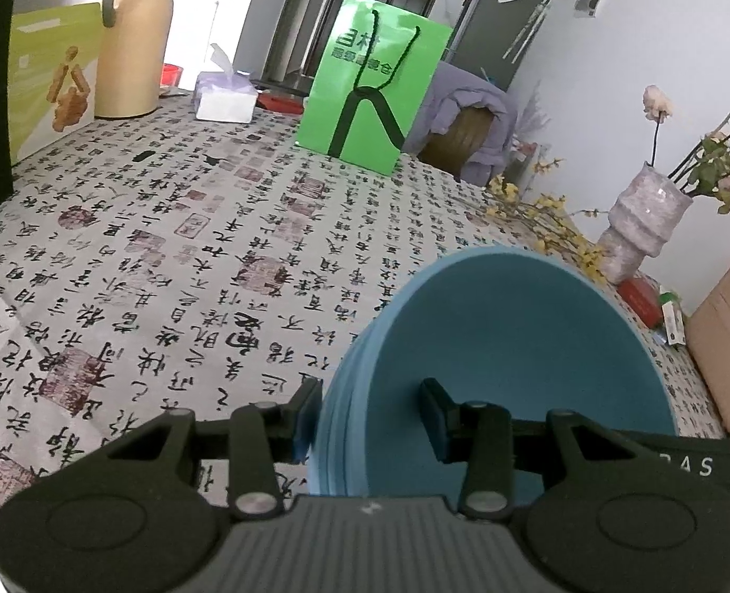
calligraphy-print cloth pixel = (166, 257)
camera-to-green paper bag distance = 0.600 metres
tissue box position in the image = (224, 99)
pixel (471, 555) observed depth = 0.047 metres
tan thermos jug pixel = (129, 30)
